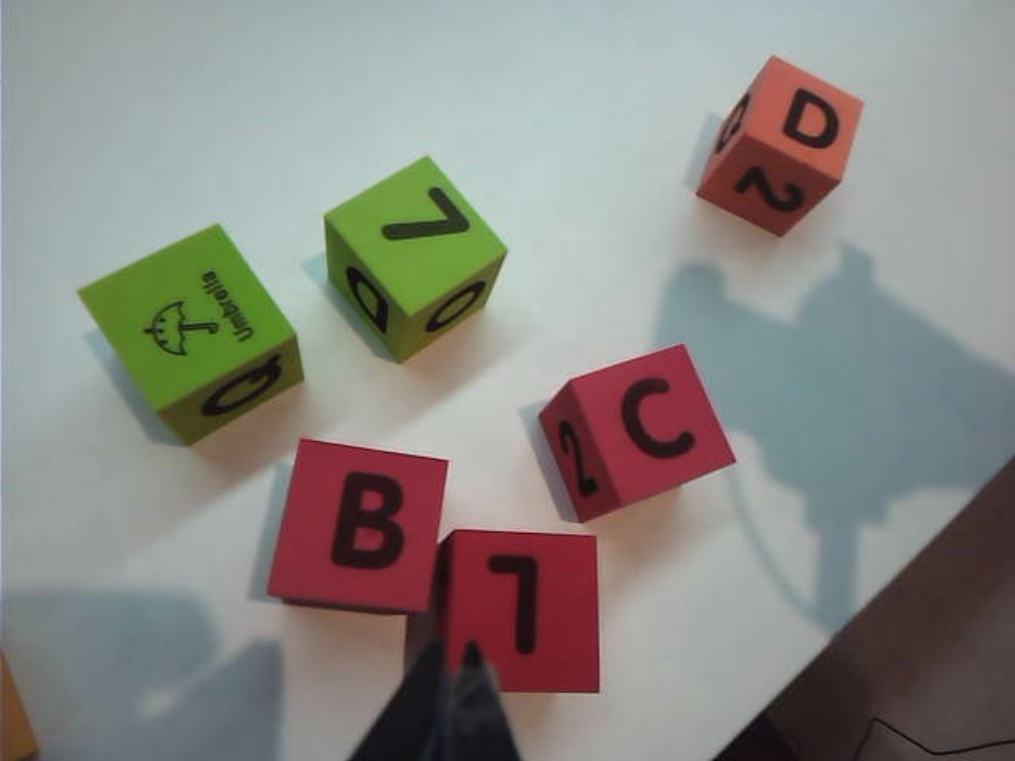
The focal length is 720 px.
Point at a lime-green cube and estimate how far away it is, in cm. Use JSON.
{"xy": [195, 328], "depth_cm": 24.3}
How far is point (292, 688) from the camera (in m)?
0.26
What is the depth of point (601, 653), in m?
0.29
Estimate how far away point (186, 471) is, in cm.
27.6
